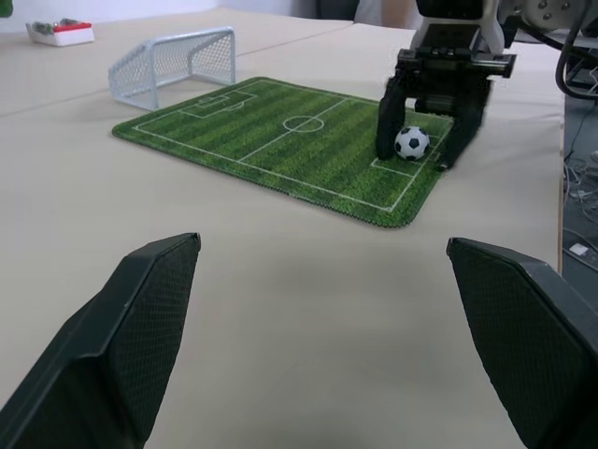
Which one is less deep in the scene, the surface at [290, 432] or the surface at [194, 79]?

The surface at [290, 432]

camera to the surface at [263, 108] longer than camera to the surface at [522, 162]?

Yes

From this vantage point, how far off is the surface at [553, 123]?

0.325 meters

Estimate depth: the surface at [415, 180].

0.226 meters

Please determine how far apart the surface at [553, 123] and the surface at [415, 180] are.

0.196 meters

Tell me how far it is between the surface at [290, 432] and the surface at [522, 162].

0.250 meters

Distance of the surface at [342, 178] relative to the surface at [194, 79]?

0.256 meters

